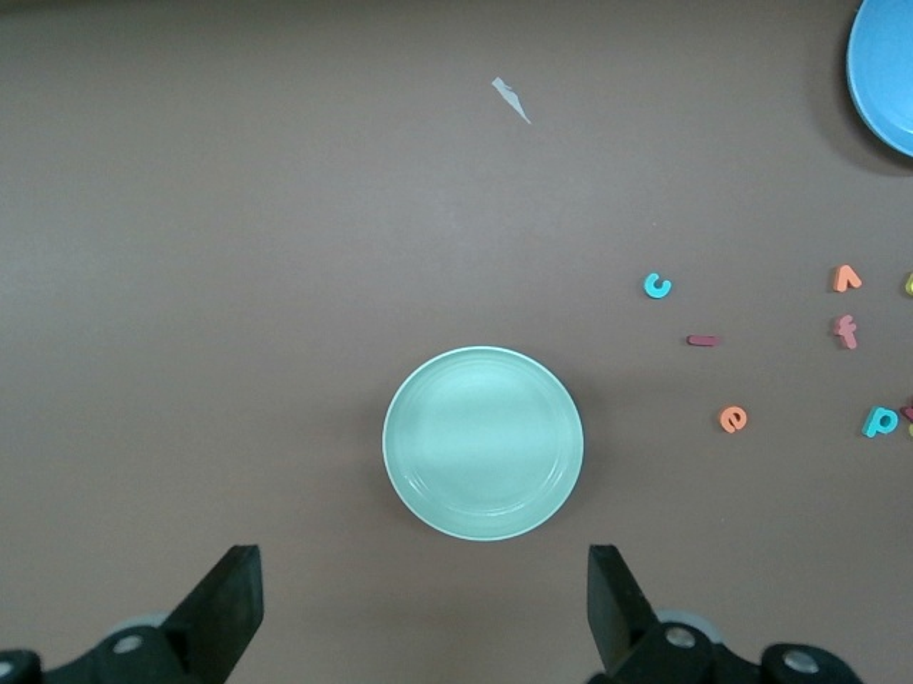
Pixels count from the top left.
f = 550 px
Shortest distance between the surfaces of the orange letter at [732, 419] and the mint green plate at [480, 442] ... 5.5 inches
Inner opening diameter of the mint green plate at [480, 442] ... 7.3 inches
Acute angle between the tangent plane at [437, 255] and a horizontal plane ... 0°
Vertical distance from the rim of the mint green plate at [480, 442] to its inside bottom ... 0.7 inches
